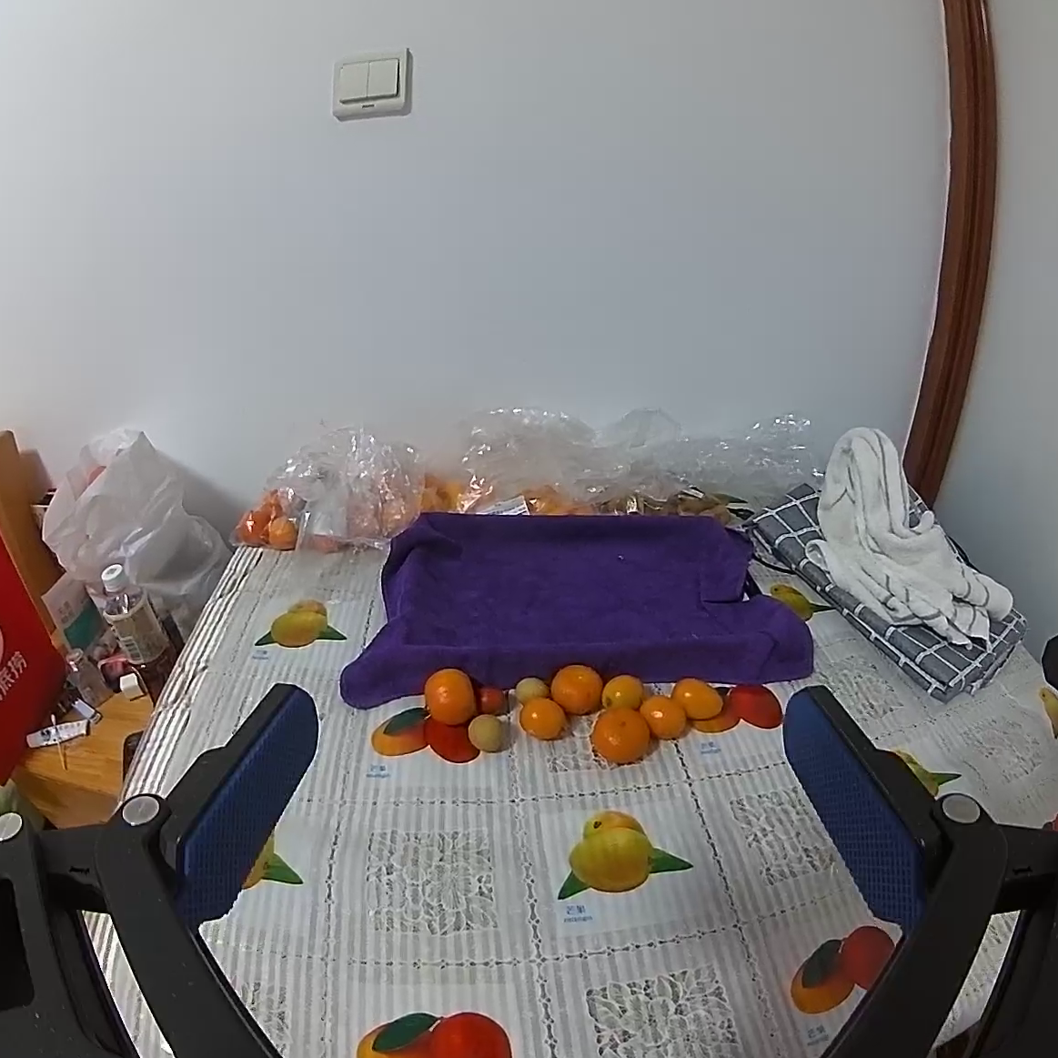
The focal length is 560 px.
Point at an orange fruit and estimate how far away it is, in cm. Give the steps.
Position in the image: (448, 688)
Opposite edges: (446, 668), (454, 725)
Size in pixels = sqrt((454 - 446)**2 + (725 - 668)**2) = 58 px
Physical size ~ 4.2 cm
Distance = focal length * physical size / size in pixels = 560 * 4.2 / 58 = 40.6 cm
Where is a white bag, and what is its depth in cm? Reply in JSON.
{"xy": [118, 508], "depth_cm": 50.0}
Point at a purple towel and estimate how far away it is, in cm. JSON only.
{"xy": [498, 598], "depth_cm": 52.9}
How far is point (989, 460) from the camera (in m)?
0.615
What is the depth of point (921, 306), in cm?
64.1
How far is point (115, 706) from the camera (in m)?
0.544
